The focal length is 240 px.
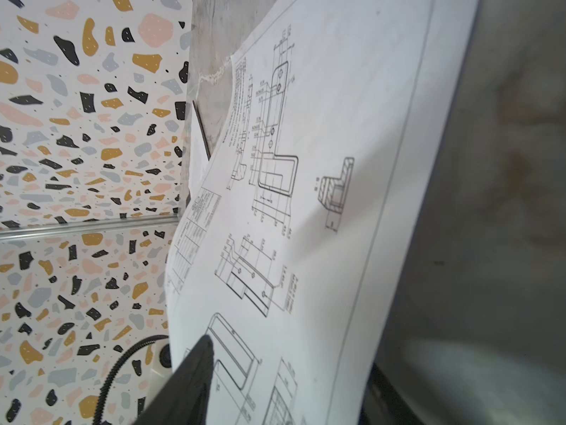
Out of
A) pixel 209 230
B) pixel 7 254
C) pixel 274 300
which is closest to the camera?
pixel 274 300

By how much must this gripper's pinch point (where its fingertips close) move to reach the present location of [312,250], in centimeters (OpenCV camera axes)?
(1.6, -3.4, 0.8)

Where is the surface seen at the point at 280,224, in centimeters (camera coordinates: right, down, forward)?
(-0.2, 0.6, 12.6)

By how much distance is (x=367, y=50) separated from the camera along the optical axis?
8.5 cm

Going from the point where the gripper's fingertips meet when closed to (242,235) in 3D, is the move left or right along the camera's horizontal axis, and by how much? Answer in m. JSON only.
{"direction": "left", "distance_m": 0.024}

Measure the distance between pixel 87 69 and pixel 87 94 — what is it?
2.27 inches

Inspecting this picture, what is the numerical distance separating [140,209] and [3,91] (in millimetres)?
505

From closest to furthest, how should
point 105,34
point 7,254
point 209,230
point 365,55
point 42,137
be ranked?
point 365,55 → point 209,230 → point 105,34 → point 42,137 → point 7,254

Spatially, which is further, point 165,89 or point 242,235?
point 165,89

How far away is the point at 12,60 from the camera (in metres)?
0.403

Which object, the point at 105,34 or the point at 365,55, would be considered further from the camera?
the point at 105,34

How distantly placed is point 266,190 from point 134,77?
20.72 inches

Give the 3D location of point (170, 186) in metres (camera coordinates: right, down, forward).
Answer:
(-0.399, -0.087, 0.830)

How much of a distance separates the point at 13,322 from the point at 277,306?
1046 mm

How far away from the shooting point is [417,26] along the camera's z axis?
70 millimetres

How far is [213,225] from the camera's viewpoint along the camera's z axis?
0.665 feet

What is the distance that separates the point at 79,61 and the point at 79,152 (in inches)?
10.05

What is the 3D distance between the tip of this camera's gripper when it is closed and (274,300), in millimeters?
24

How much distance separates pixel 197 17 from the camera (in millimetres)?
345

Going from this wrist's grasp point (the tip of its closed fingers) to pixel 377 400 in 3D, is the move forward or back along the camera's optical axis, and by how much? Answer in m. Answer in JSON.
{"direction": "back", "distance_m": 0.030}

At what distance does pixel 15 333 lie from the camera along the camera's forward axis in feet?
2.282

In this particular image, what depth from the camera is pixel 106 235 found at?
2.914 ft

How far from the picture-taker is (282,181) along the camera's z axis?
12.9cm

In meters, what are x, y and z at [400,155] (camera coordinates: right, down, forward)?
(0.037, -0.017, 0.076)

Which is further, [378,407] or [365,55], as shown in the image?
[365,55]

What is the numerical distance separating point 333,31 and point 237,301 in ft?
0.461

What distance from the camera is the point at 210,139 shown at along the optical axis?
1.114ft
